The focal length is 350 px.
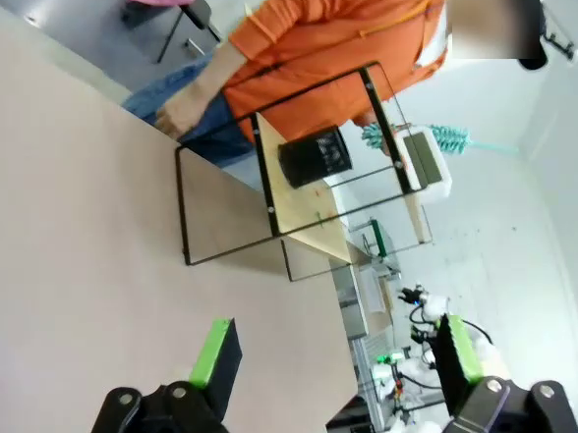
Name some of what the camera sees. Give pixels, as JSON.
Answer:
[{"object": "shelf", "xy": [311, 195]}]

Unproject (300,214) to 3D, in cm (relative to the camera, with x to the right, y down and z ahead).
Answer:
(1.9, -0.4, 59.1)

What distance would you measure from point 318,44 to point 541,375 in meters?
4.078

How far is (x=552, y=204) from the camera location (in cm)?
332.1

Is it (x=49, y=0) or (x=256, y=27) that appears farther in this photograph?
(x=49, y=0)

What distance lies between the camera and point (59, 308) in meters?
0.311

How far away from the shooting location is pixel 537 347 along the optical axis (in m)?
3.048

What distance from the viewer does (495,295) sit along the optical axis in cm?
345.9

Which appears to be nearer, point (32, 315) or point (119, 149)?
point (32, 315)

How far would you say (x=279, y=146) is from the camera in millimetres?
613

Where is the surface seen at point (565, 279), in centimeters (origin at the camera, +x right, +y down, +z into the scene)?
(314.6, 66.4, 312.8)

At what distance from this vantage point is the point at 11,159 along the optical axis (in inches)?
12.02

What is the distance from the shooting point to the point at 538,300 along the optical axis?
10.534ft

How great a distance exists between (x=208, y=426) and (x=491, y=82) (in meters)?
3.895

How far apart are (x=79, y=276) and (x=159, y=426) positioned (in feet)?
1.101

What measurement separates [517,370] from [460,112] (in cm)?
290.2

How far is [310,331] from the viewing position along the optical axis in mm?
960

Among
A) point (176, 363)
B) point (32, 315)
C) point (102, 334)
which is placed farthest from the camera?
point (176, 363)
